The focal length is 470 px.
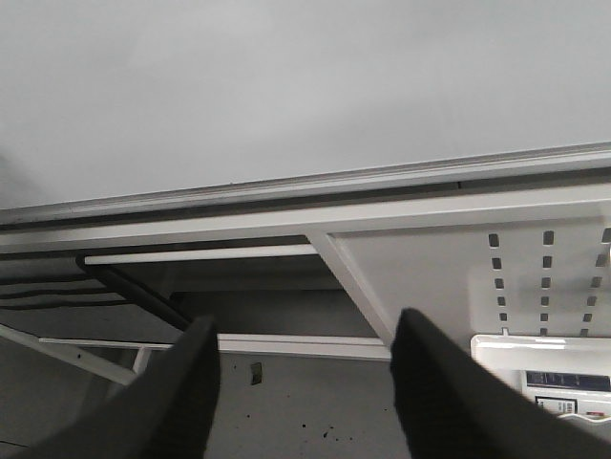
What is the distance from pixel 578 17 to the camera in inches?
8.49

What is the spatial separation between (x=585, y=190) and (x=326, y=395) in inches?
37.37

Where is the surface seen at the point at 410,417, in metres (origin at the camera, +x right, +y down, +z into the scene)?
(0.022, 0.043, 0.102)

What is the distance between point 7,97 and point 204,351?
0.998ft

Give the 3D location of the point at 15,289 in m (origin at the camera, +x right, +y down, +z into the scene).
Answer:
(-0.406, 0.096, 0.653)

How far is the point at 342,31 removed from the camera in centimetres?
23.6

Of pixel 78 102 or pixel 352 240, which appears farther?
pixel 352 240

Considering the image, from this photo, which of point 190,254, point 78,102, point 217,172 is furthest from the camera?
point 190,254

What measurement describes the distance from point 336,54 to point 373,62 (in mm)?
20

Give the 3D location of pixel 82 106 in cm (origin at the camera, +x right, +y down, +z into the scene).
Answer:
(-15.0, -7.5, 31.1)

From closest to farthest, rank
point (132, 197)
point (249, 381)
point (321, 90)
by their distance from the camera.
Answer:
point (321, 90), point (132, 197), point (249, 381)

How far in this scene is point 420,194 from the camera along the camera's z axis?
1.192ft

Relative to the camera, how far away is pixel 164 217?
441 millimetres

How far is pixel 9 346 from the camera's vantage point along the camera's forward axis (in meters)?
1.029

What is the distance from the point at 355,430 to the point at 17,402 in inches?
30.15

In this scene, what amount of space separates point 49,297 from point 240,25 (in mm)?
577

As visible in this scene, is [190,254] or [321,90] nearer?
[321,90]

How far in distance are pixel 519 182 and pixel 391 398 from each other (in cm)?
86.7

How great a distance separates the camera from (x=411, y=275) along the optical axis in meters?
0.473

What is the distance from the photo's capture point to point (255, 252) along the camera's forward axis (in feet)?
1.527

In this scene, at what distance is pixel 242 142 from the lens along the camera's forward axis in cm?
31.8

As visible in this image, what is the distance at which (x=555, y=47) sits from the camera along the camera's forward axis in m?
0.229

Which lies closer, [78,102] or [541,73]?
[541,73]
